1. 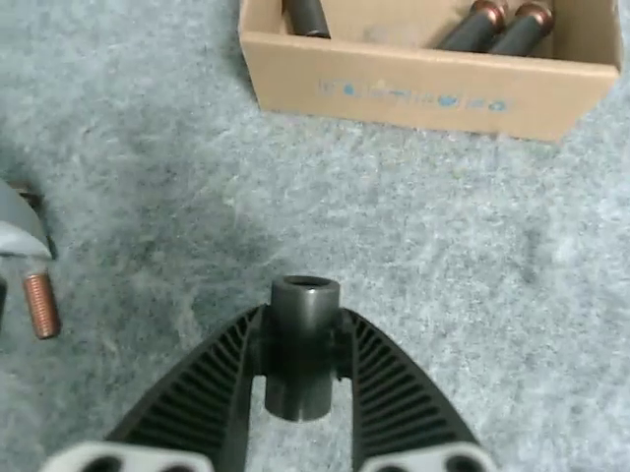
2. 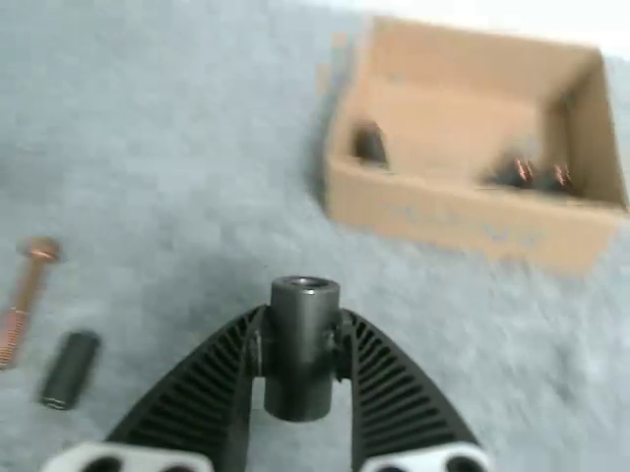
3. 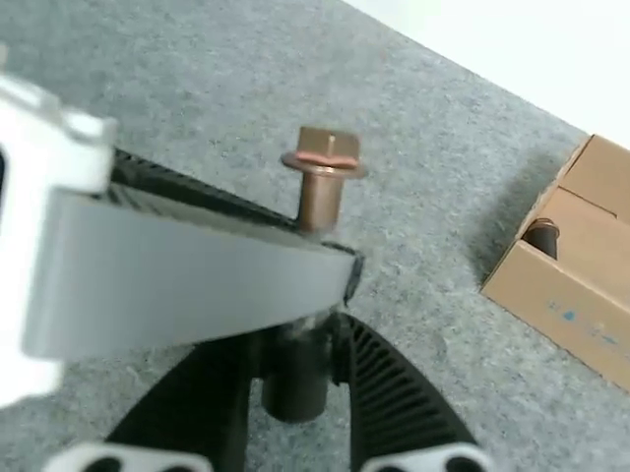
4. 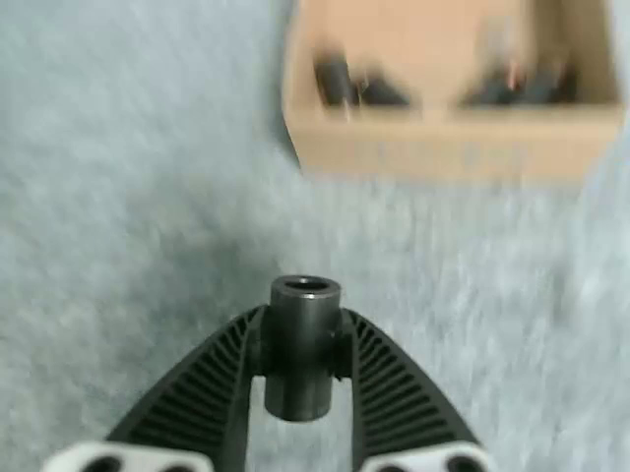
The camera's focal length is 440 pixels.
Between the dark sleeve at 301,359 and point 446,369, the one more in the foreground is the dark sleeve at 301,359.
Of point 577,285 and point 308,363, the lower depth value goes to point 308,363.
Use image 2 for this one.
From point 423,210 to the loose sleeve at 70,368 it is 19.5 cm.
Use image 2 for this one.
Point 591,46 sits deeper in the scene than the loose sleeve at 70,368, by 8.5 cm.
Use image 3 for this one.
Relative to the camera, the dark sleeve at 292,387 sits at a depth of 11.1 cm.
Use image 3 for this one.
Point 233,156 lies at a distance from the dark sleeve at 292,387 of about 24.5 cm.
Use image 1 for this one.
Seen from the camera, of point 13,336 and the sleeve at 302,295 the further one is point 13,336.
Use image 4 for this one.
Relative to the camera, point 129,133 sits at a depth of 28.6 cm.
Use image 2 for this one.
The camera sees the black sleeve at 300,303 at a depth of 11.0 cm.
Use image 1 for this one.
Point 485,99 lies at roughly 19.1 cm from the camera.
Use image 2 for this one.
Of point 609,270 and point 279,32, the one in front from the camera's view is point 609,270.
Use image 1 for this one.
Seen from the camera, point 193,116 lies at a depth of 22.5 cm.
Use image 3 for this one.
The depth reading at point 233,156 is 32.8 cm.
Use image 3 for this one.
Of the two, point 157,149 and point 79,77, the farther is point 79,77.
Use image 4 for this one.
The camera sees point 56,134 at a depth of 29.2 cm.
